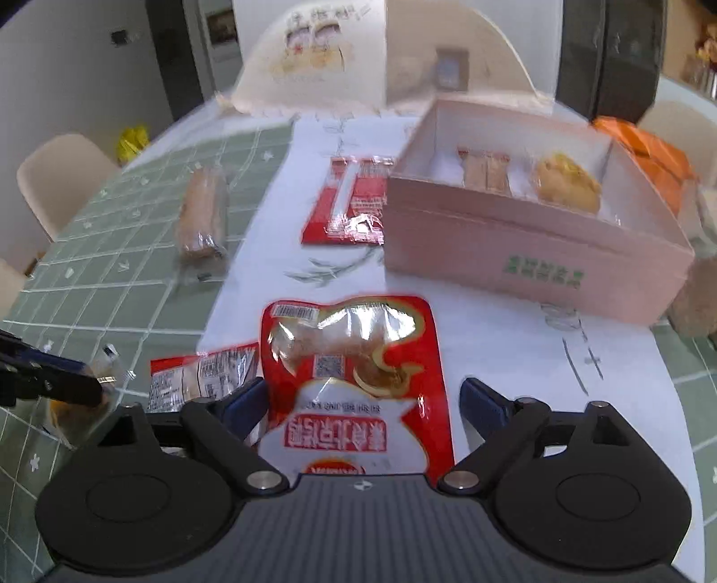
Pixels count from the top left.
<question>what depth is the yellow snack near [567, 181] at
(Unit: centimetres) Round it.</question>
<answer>23 centimetres</answer>
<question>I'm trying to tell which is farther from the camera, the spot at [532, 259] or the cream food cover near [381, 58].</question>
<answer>the cream food cover near [381, 58]</answer>
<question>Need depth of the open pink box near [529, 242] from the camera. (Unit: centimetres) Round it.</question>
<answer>16 centimetres</answer>
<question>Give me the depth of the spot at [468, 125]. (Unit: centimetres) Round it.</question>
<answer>29 centimetres</answer>
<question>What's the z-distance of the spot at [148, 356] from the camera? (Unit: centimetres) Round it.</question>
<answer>18 centimetres</answer>
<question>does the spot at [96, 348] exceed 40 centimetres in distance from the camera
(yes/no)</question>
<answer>no</answer>
